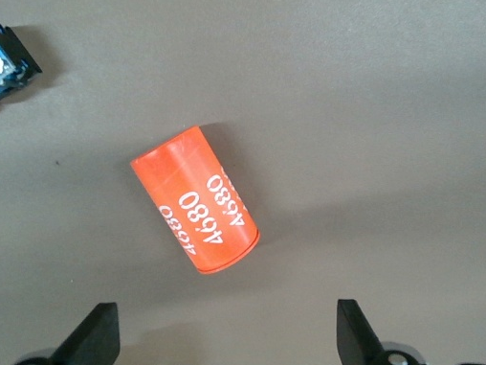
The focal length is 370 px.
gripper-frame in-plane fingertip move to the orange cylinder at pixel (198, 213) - Left 2.1 centimeters, up 3.3 centimeters.
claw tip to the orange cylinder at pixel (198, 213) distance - 6.4 centimeters.
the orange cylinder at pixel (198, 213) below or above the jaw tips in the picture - Above.
